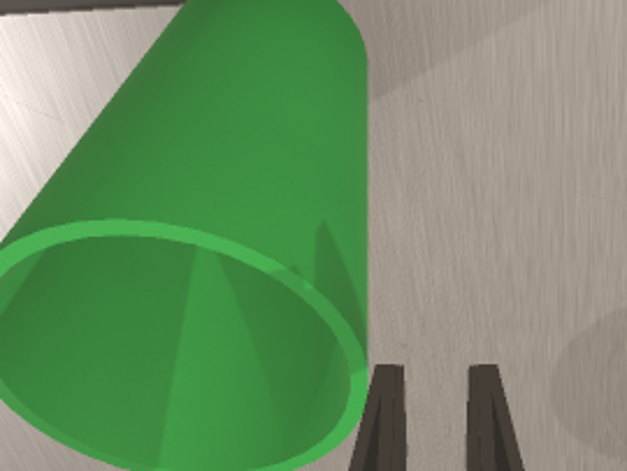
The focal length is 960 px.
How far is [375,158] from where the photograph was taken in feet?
0.803

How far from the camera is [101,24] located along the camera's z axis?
0.230 metres

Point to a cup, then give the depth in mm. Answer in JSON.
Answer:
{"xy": [189, 319], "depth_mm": 203}

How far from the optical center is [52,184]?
6.28 inches

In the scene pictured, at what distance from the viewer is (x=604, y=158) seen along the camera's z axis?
234 millimetres

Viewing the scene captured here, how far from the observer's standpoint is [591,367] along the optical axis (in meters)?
0.287

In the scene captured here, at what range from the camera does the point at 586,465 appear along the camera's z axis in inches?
12.65
